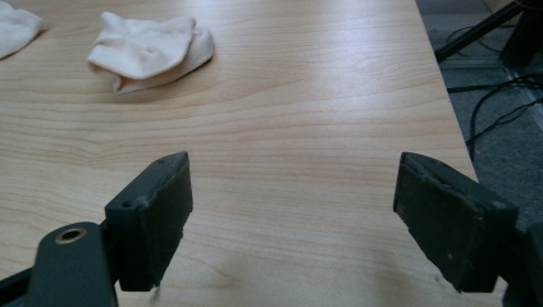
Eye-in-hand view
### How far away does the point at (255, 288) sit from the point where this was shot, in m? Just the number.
0.110

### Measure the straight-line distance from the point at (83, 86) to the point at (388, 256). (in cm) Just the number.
25.1

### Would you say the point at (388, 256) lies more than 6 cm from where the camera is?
Yes

